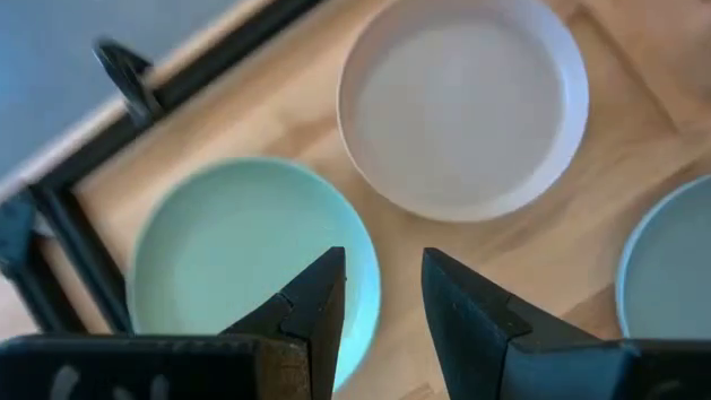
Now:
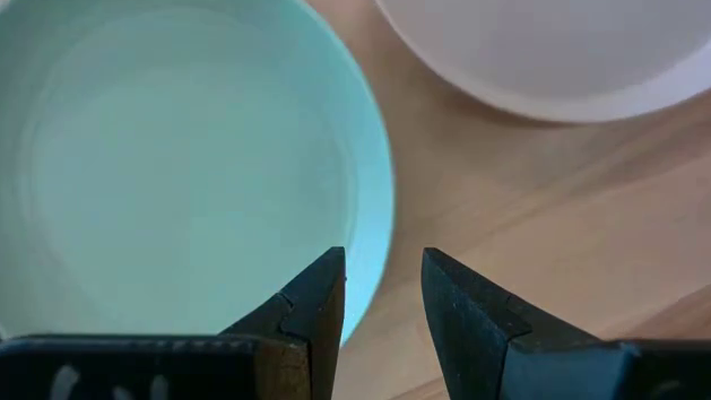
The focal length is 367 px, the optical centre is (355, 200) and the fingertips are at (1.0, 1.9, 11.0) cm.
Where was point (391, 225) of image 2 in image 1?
[379, 293]
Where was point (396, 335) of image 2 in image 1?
[393, 360]
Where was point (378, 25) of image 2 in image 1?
[359, 182]
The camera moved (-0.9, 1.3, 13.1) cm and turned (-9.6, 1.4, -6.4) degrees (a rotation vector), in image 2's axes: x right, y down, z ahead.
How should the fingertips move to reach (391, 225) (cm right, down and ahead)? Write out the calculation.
Same point in image 1: (379, 293)
Lens distortion: small
Corrected for the turn = (379, 293) rotated by (9.6, -1.4, 6.4) degrees = (363, 231)
Parallax in x = 363 - 391 = -28 px
Pixels from centre = 363 - 355 = 8 px
Depth = (focal length × move right - pixels from centre × move ahead) / parallax = (367 × (-0.9) - 8 × 13.1) / (-28) = (-330.3 - 104.8) / (-28) = -435.1 / (-28) = 15.5 cm
Right of the camera = (x - centre x) × depth / focal length = (391 - 355) × 15.5 / 367 = 1.5 cm
Down from the camera = (y - centre y) × depth / focal length = (225 - 200) × 15.5 / 367 = 1.1 cm
From the fingertips = (right, down, depth) - fingertips = (1.5, 1.1, 15.5) - (1.0, 1.9, 11.0) = (0.5, -0.8, 4.5) cm
Between the fingers? no
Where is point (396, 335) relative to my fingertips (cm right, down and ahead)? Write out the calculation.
Same point in image 1: (393, 360)
Lens distortion: small
Corrected for the turn = (393, 360) rotated by (9.6, -1.4, 6.4) degrees = (368, 294)
Parallax in y = 294 - 335 = -41 px
Pixels from centre = 294 - 200 = 94 px
Depth = (focal length × move down - pixels from centre × move ahead) / parallax = (367 × 1.3 - 94 × 13.1) / (-41) = (477.1 - 1231.4) / (-41) = -754.3 / (-41) = 18.4 cm
Right of the camera = (x - centre x) × depth / focal length = (396 - 355) × 18.4 / 367 = 2.1 cm
Down from the camera = (y - centre y) × depth / focal length = (335 - 200) × 18.4 / 367 = 6.8 cm
From the fingertips = (right, down, depth) - fingertips = (2.1, 6.8, 18.4) - (1.0, 1.9, 11.0) = (1.1, 4.9, 7.4) cm
Between the fingers? no
